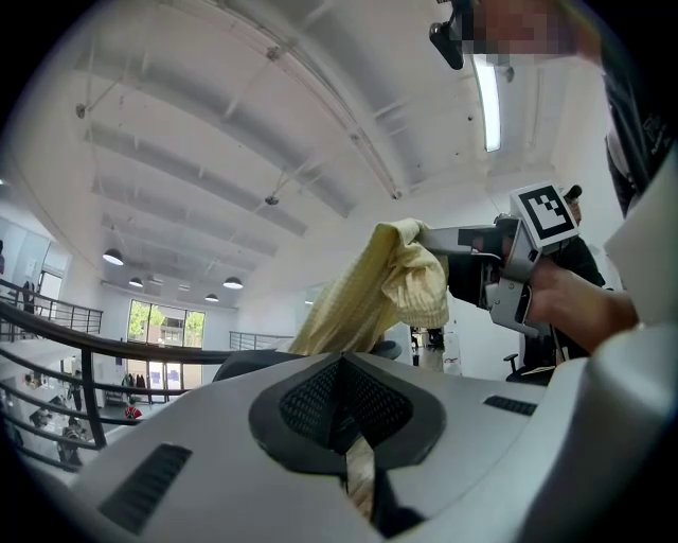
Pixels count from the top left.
Does the camera see the surface at (x=286, y=305) from a shorter distance than the surface at (x=465, y=169)? Return a boolean. false
Need depth of the surface at (x=261, y=202) from the camera. In m, please. Digits only. 3.1
How much distance separates the camera from the surface at (x=425, y=172) (m)? Digits only. 2.3
Tell me the distance from the viewpoint to the surface at (x=424, y=192). In m, please. Digits only. 2.5
For my depth test, please say which of the surface at (x=448, y=231) and the surface at (x=315, y=162) is the farther object. surface at (x=315, y=162)
Could you tell me how far apart the surface at (x=425, y=172) and the surface at (x=315, y=162) really are (m)? Digits only. 1.9
